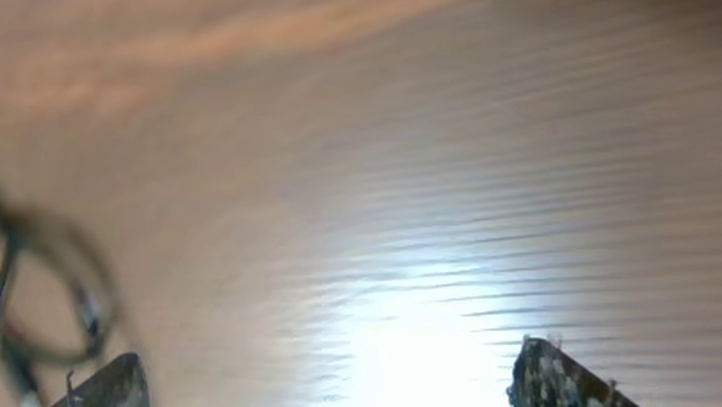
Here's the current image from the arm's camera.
(1) Which of the two, pixel (422, 226) or pixel (64, 70), is further from the camera?
Solution: pixel (64, 70)
(2) distance from camera to pixel (24, 20) (inches)? Digits only.
Solution: 10.0
(3) Is pixel (630, 333) set back farther from the camera than pixel (237, 132)? Write 1 for yes and 0 for no.
Solution: 0
